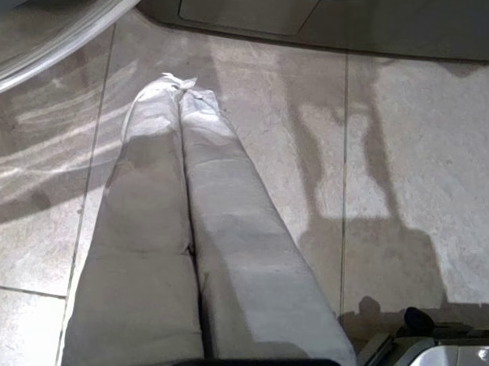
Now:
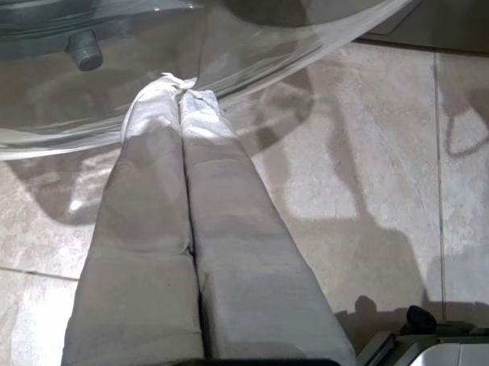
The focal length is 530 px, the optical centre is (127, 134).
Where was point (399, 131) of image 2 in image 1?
[306, 133]
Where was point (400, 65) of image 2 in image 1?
[311, 67]
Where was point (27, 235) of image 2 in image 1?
out of view
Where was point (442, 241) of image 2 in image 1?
[344, 244]
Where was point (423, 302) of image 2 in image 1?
hidden
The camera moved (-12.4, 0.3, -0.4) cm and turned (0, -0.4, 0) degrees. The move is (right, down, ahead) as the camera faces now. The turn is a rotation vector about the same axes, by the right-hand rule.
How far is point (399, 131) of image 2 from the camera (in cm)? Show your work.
In image 1: (306, 133)
Lens distortion: small
Without the rotation = (306, 133) rotated by (0, 0.4, 0) degrees = (310, 133)
Shift in x = 310 - 399 = -89 px
Pixels from centre = 310 - 127 = 183 px
Depth = (focal length * move right - pixels from centre * move ahead) / shift = (530 * (-12.4) - 183 * (-0.4)) / (-89) = (-6572 - (-73.2)) / (-89) = -6498.8 / (-89) = 73.0 cm
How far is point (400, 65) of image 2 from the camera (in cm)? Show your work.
In image 1: (311, 67)
Lens distortion: small
Without the rotation = (311, 67) rotated by (0, 0.4, 0) degrees = (315, 67)
Shift in x = 315 - 400 = -85 px
Pixels from centre = 315 - 127 = 188 px
Depth = (focal length * move right - pixels from centre * move ahead) / shift = (530 * (-12.4) - 188 * (-0.4)) / (-85) = (-6572 - (-75.2)) / (-85) = -6496.8 / (-85) = 76.4 cm
